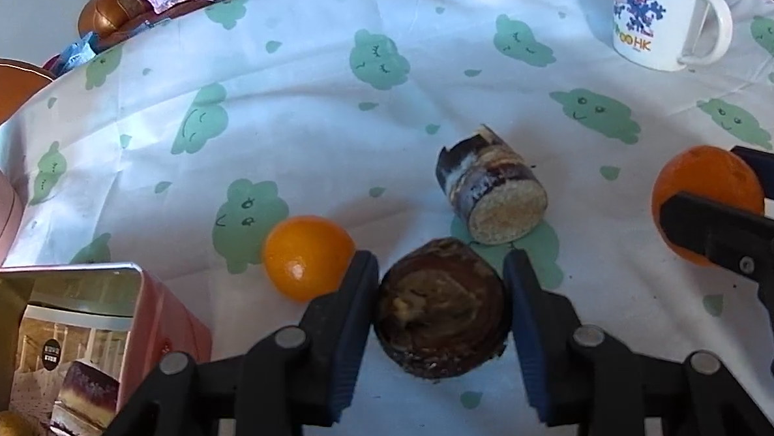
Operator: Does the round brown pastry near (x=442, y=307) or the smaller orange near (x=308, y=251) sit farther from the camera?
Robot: the smaller orange
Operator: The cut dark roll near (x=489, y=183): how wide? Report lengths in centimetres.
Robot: approx. 3.6 cm
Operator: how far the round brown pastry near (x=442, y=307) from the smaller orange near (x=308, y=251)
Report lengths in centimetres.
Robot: approx. 6.8 cm
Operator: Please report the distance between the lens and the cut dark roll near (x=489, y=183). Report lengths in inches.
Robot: approx. 6.2 in
